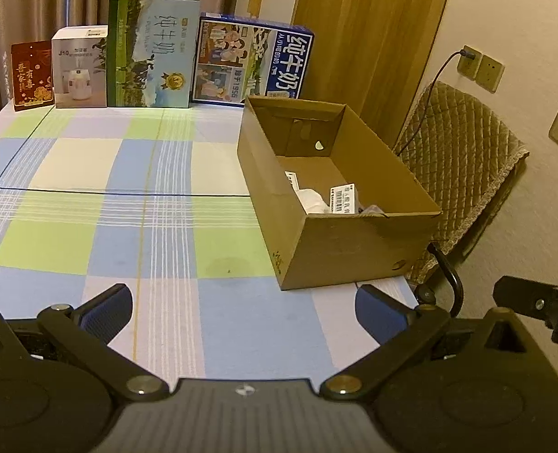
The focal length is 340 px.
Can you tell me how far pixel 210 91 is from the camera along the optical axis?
79.4 cm

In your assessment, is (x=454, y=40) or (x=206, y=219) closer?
(x=206, y=219)

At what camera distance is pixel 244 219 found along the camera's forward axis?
0.538 m

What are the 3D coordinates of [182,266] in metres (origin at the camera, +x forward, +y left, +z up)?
(0.439, 0.127, -0.054)

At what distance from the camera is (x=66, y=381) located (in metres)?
0.054

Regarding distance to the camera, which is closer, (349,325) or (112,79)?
(349,325)

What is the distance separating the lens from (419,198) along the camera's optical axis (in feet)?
1.564

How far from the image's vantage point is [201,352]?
1.163ft

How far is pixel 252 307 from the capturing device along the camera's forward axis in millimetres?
417

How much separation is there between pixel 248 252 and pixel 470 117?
741 millimetres

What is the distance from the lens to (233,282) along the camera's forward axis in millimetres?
439

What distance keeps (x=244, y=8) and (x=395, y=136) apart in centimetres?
80.0

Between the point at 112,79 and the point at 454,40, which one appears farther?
the point at 454,40

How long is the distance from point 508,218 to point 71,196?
0.997 metres

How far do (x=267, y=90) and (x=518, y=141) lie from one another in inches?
25.97

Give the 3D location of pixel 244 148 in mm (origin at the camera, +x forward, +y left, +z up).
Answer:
(608, 62, 142)

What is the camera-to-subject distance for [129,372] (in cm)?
6.3
